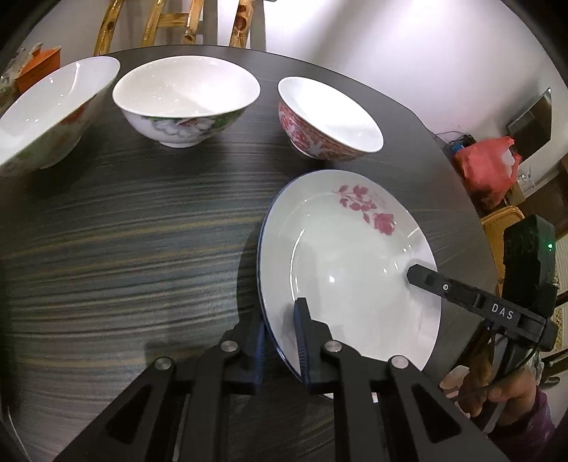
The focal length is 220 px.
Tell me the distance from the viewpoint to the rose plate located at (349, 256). Close to 16.6 cm.
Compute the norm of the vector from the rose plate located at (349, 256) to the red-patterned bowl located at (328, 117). 15.5 cm or so.
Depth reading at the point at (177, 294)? 11.6 cm, roughly.
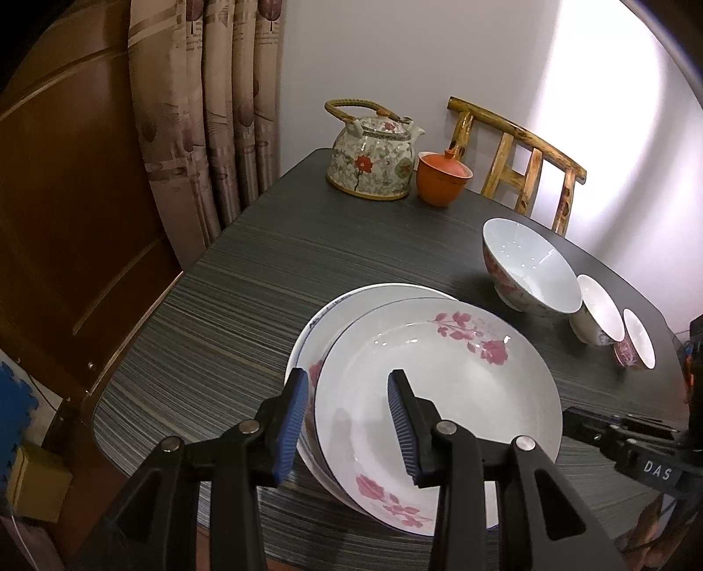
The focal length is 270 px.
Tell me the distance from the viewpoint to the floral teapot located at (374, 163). Close to 33.0 cm.
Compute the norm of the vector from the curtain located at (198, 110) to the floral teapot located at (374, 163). 46.5 cm or so.
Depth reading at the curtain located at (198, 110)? 42.9 cm, roughly.
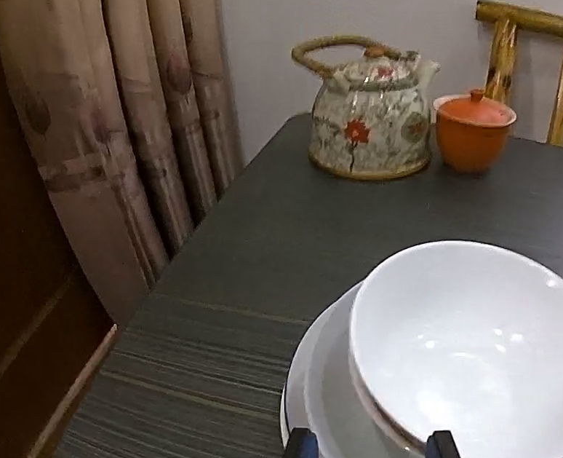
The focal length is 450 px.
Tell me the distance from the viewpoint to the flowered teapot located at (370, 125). Close to 42.8 cm.
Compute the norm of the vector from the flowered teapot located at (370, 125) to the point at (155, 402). 31.5 cm or so.
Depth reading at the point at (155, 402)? 26.6 cm, roughly.
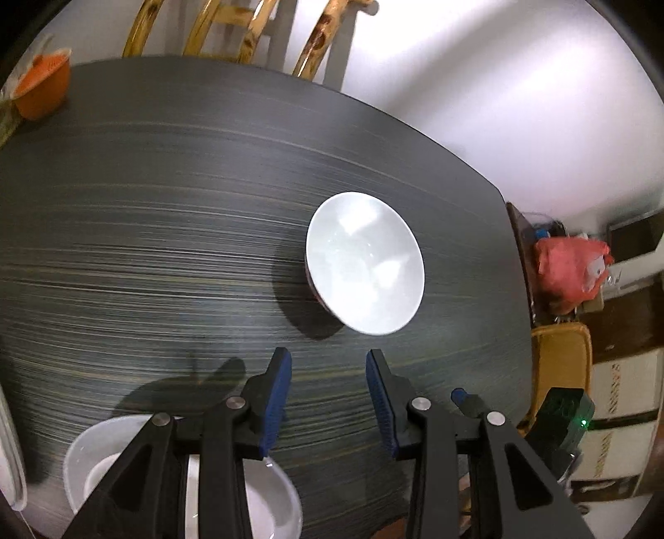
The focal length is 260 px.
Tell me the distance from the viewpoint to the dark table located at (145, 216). Close to 15.9 cm.
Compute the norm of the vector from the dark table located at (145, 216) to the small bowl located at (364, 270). 19.6 cm or so.
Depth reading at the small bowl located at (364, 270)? 22.9 cm, roughly.
